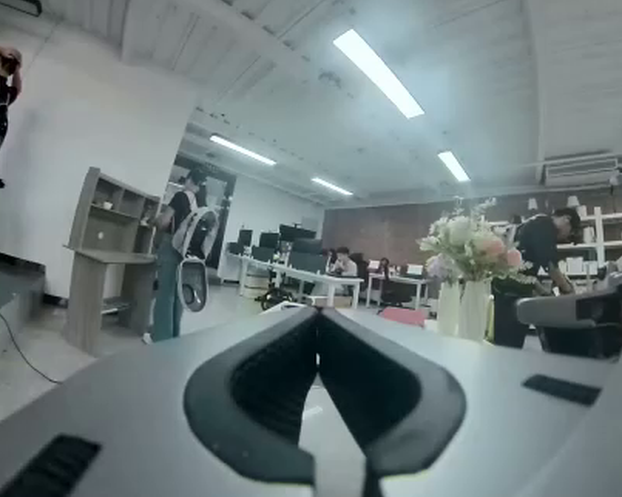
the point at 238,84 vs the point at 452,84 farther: the point at 238,84
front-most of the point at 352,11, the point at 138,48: the point at 352,11
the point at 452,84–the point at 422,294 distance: 4.16 meters
